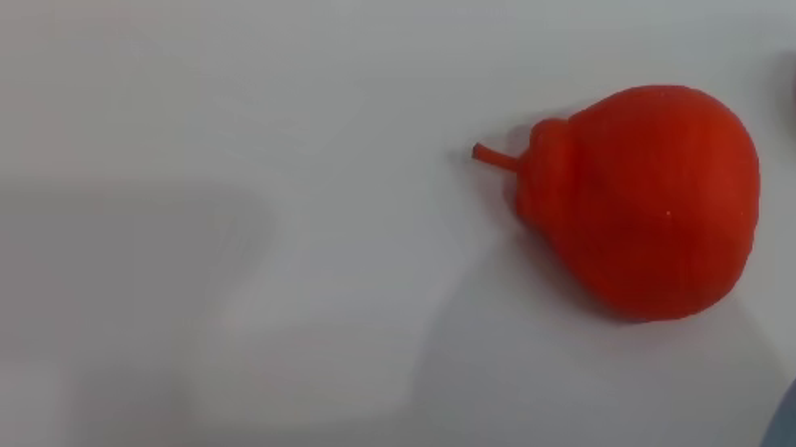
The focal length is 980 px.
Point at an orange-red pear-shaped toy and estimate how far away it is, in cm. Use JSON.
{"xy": [640, 186], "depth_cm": 32.9}
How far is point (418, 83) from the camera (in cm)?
37.7
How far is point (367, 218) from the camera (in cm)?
34.0
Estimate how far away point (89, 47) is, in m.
0.334
